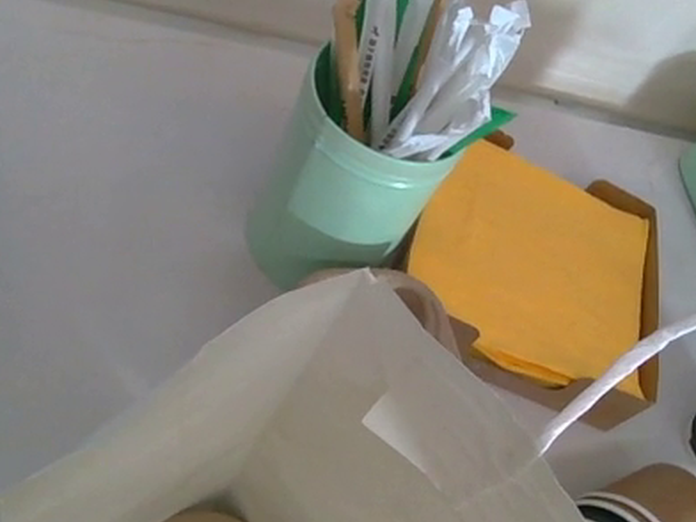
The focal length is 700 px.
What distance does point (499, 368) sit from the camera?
0.50m

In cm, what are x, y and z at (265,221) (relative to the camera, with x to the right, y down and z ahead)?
(-5.5, -2.6, 48.2)

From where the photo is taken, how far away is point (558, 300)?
53.4 cm

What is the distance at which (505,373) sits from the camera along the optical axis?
1.649 feet

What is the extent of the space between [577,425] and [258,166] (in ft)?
1.05

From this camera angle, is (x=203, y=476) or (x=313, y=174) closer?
(x=203, y=476)

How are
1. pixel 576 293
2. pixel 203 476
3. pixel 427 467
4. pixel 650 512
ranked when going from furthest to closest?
pixel 576 293
pixel 650 512
pixel 203 476
pixel 427 467

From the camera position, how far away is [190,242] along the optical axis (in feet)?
1.64

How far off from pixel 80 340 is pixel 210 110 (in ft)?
0.74

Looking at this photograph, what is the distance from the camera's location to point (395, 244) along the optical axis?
0.47 m

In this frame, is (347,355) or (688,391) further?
(688,391)

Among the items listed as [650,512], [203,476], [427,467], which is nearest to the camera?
[427,467]

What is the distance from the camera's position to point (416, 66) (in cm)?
41.7

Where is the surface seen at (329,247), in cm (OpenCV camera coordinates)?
(-1.2, -0.8, 45.7)

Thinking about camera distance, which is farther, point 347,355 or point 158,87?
point 158,87

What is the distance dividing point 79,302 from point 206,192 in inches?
5.09

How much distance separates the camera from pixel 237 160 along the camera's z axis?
555 millimetres

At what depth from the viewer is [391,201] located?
0.42 m

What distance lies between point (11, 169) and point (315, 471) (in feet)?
1.07

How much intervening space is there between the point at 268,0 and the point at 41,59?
8.11 inches

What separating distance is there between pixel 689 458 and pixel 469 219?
26.7 cm

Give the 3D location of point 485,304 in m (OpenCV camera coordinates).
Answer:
(0.101, 0.032, 0.508)

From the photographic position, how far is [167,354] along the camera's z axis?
44.6 cm
